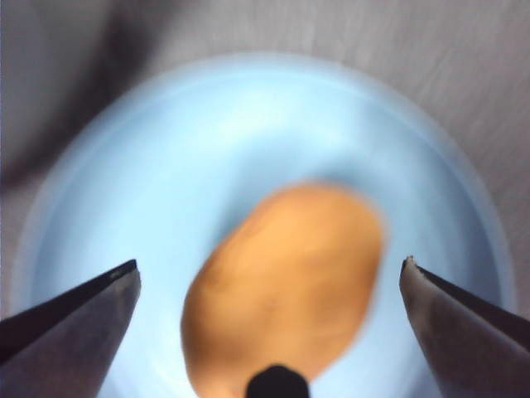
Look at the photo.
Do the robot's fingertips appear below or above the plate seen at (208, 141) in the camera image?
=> below
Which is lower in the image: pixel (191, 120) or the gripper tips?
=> the gripper tips
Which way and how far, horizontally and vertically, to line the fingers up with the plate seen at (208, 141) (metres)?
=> left: 0.031, up: 0.032
